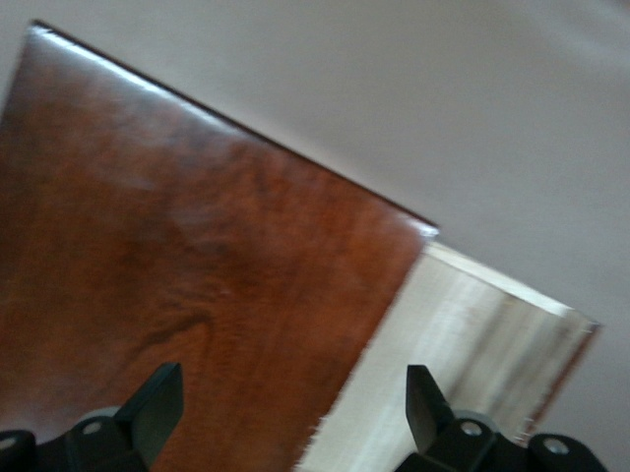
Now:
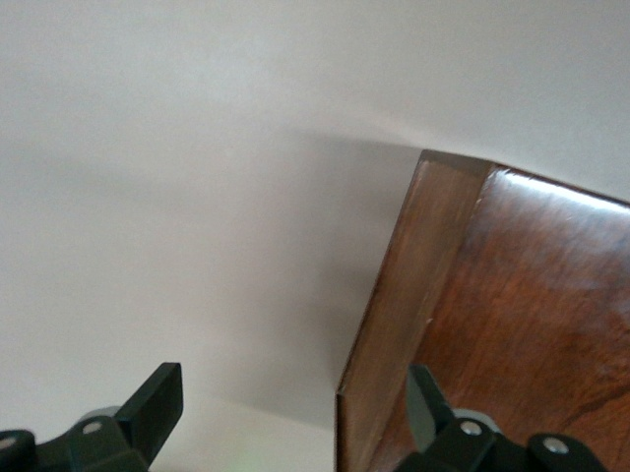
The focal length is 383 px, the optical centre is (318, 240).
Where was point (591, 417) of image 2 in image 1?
[158, 351]
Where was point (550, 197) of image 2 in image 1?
[95, 70]
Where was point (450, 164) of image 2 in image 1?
hidden
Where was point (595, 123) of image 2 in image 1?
[351, 96]
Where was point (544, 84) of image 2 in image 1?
[303, 45]
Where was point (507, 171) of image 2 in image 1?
[47, 31]
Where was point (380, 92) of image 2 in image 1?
[139, 24]
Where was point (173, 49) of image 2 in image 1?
out of view
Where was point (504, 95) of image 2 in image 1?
[263, 50]
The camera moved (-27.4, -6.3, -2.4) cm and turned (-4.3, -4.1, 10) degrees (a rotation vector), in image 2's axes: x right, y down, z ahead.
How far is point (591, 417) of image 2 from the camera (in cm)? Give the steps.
Match in image 1: (158, 351)
Lens distortion: small
Corrected for the turn = (158, 351) rotated by (4.3, 4.1, -10) degrees = (210, 341)
Disparity in x = 210 - 591 = -381 px
Pixels from centre = 210 - 318 = -108 px
Depth = (focal length * move right - pixels from centre * move ahead) / disparity = (383 * (-27.4) - (-108) * (-2.4)) / (-381) = (-10494.2 - 259.2) / (-381) = -10753.4 / (-381) = 28.2 cm
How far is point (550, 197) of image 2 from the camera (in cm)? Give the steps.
Match in image 1: (95, 70)
Lens distortion: small
Corrected for the turn = (95, 70) rotated by (4.3, 4.1, -10) degrees = (96, 82)
Disparity in x = 96 - 550 = -454 px
Pixels from centre = 96 - 318 = -222 px
Depth = (focal length * move right - pixels from centre * move ahead) / disparity = (383 * (-27.4) - (-222) * (-2.4)) / (-454) = (-10494.2 - 532.8) / (-454) = -11027 / (-454) = 24.3 cm
